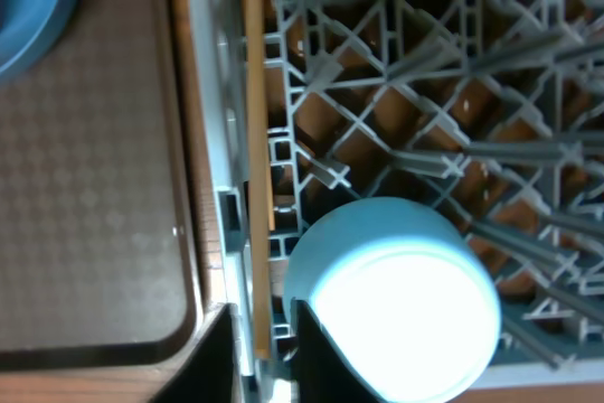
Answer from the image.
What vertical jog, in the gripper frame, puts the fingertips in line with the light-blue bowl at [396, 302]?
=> 4.6 cm down
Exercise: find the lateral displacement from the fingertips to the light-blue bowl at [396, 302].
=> 6.6 cm right
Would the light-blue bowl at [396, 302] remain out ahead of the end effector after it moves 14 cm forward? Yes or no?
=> no
